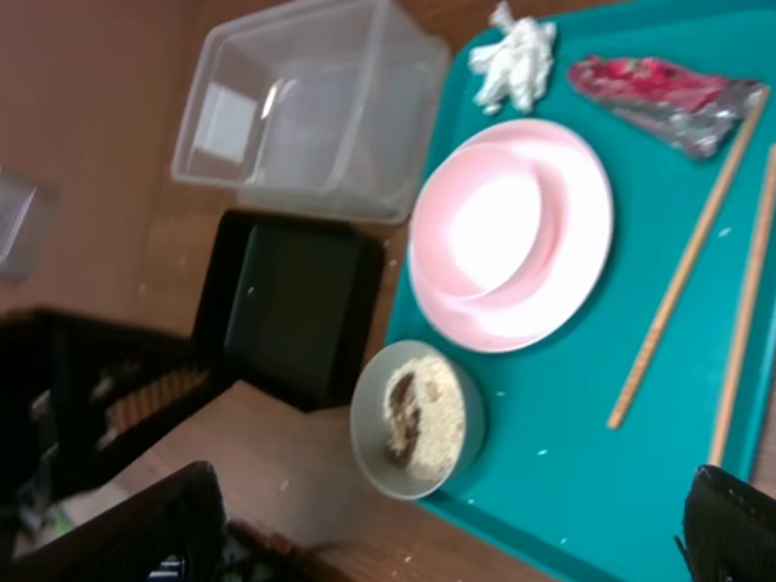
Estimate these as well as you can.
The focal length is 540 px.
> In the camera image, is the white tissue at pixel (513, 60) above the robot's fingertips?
yes
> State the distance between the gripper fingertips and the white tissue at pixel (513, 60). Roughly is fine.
about 41 centimeters
